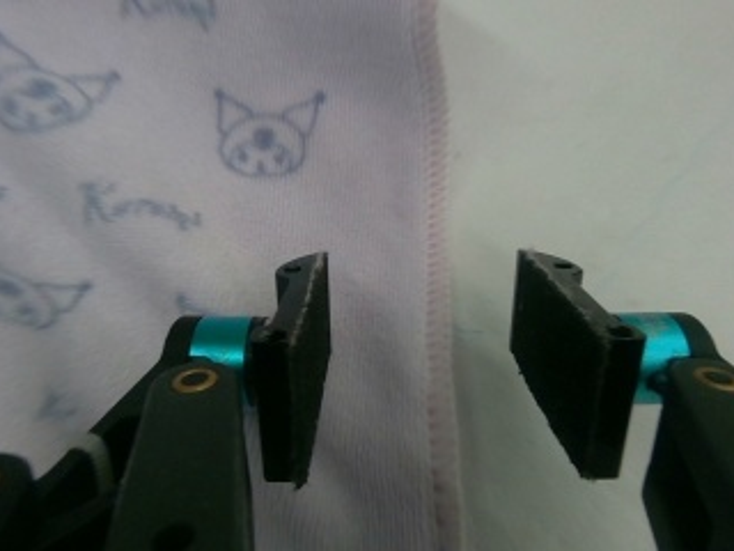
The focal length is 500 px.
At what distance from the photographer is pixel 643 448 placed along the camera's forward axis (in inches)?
3.79

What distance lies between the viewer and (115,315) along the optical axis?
0.112 m

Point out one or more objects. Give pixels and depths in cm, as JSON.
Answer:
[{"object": "stitched hem", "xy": [432, 230], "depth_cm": 12.7}]

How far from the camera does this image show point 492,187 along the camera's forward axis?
0.437 ft

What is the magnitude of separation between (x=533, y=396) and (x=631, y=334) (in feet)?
0.138

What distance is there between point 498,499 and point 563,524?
0.043 ft

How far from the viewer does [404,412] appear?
108 millimetres

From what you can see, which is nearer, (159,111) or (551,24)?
(159,111)

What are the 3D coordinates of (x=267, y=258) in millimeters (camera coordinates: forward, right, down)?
(113, -23, -4)

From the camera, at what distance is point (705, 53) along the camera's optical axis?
152mm

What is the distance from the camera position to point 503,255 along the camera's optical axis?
4.87 inches

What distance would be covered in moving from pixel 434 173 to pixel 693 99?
82mm

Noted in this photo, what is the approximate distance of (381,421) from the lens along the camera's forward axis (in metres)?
0.108

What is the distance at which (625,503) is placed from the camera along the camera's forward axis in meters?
0.099

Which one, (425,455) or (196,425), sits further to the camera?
(425,455)

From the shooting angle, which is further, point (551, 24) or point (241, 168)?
point (551, 24)

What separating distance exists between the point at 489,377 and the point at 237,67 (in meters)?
0.105

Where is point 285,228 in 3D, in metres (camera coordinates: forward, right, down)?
(0.116, -0.019, -0.011)
